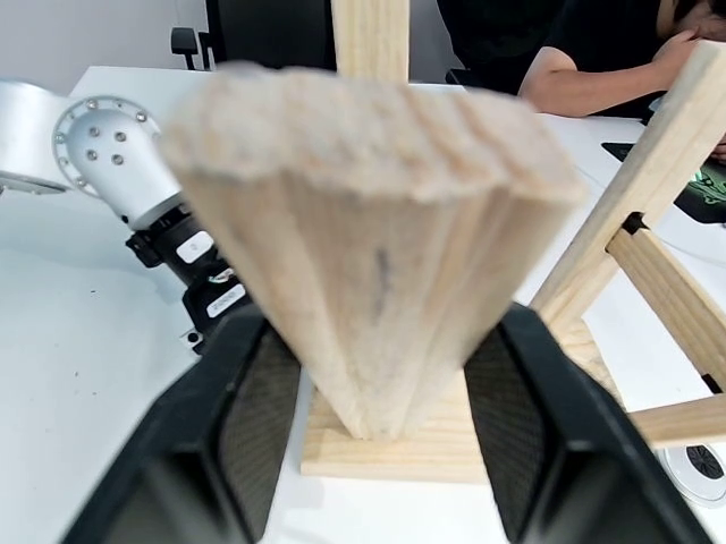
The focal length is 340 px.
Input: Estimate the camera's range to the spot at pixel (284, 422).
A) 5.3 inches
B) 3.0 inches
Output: B
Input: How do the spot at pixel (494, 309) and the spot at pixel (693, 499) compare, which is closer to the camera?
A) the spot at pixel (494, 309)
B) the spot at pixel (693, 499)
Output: A
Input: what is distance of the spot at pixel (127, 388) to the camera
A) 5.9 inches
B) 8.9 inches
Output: B
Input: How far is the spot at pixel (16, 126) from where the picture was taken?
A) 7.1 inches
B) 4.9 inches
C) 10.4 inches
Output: A
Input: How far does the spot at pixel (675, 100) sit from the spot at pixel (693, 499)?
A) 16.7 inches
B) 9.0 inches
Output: B
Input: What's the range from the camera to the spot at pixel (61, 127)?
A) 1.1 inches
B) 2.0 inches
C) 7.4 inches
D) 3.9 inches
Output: C
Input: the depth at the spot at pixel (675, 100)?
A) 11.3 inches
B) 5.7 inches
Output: B
